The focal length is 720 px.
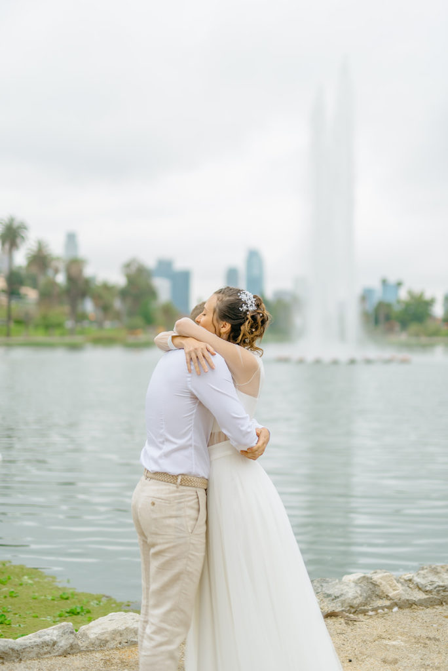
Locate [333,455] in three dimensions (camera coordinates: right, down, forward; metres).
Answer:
(2.09, 2.29, 13.77)

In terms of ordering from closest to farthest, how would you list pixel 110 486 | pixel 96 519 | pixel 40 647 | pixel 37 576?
pixel 40 647 → pixel 37 576 → pixel 96 519 → pixel 110 486

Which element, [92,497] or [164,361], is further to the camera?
[92,497]

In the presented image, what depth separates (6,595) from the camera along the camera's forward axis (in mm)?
6262

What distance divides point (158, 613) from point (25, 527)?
580 cm

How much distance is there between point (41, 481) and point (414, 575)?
6.79 meters

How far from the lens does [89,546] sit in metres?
7.93

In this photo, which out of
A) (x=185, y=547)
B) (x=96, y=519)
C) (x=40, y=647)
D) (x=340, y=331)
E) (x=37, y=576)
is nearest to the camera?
(x=185, y=547)

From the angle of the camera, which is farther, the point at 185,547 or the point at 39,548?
the point at 39,548

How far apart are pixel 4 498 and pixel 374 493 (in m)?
5.31

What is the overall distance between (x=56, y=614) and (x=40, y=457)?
299 inches

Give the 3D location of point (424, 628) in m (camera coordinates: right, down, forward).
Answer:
(1.38, 2.01, 4.95)

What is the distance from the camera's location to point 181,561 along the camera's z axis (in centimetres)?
330

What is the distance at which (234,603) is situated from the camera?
3488mm

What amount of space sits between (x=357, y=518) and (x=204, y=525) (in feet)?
20.6

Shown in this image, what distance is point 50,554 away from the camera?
25.2ft

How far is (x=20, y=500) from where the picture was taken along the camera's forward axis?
988 cm

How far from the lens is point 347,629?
4992 millimetres

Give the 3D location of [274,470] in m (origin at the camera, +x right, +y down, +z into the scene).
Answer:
(0.86, 2.28, 12.18)

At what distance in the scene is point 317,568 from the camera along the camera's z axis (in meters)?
7.38

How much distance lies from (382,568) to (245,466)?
176 inches

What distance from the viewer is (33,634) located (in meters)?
4.51

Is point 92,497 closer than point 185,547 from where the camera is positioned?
No
